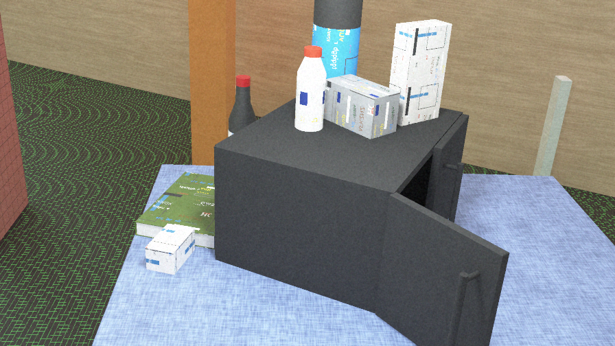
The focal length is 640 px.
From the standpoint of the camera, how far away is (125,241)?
280.0 centimetres

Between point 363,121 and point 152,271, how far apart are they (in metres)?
0.44

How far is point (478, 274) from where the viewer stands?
0.81 metres

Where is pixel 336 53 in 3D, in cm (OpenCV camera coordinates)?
(5.3, -21.7, 116.6)

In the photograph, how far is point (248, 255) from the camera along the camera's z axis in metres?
1.09

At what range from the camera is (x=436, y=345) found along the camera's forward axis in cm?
91.3

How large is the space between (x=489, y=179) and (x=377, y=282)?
1.986 ft

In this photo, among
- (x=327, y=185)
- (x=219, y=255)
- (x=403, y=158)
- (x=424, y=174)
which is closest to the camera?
(x=327, y=185)

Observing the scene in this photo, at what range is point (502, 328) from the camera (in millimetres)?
996

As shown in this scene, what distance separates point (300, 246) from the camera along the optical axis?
1.03 meters

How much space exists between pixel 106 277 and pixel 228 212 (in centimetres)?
166.9

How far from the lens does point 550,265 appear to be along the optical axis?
3.829 ft

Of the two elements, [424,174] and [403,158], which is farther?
[424,174]

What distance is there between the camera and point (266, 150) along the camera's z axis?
1034 millimetres

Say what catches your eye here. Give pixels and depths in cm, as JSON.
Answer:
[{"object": "box", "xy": [361, 106], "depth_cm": 109.3}, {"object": "bottle", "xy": [310, 91], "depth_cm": 108.4}]

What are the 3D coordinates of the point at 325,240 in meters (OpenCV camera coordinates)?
(0.028, 0.105, 1.003)

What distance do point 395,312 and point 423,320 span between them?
0.184 feet

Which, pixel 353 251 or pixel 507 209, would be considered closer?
pixel 353 251
